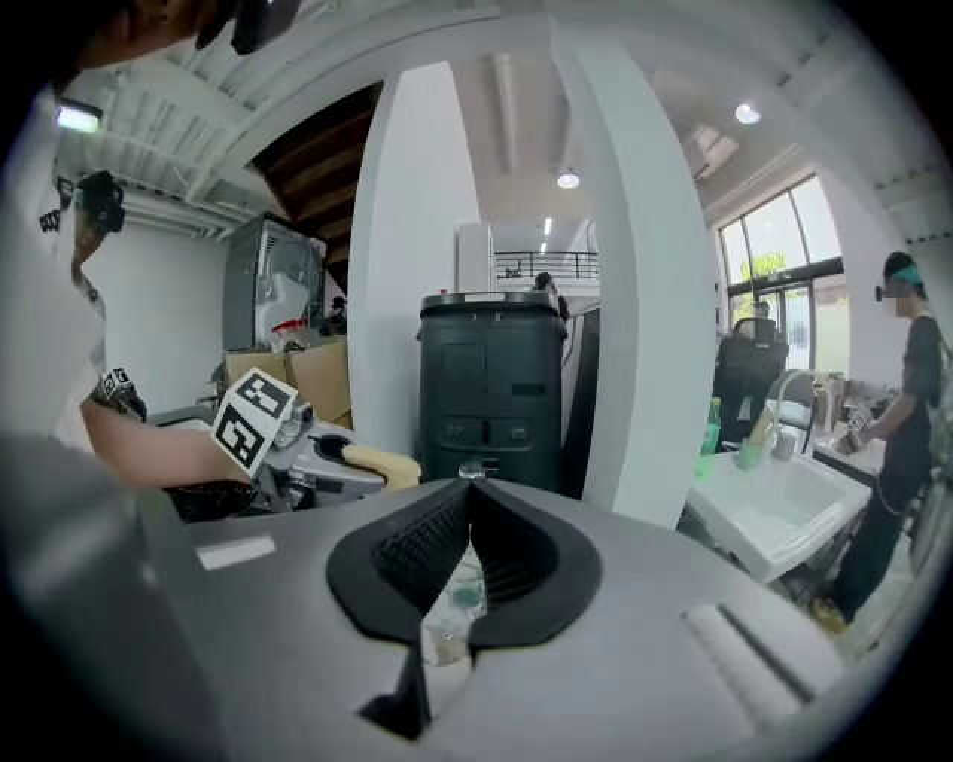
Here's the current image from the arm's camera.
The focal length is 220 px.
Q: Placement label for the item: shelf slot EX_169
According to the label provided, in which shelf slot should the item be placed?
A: Shelf slot EX_169
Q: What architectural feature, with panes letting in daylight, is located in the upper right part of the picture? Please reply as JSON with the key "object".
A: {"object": "window"}
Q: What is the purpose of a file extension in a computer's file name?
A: A file extension indicates the format of the file, which helps the operating system choose a suitable program to open it.
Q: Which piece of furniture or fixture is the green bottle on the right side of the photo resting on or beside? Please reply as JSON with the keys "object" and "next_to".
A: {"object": "green bottle", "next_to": "white sink"}
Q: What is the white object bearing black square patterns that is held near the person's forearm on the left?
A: It is a panel printed with black-and-white fiducial markers.
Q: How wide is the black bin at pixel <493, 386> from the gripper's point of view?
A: It's about 522 millimeters across.
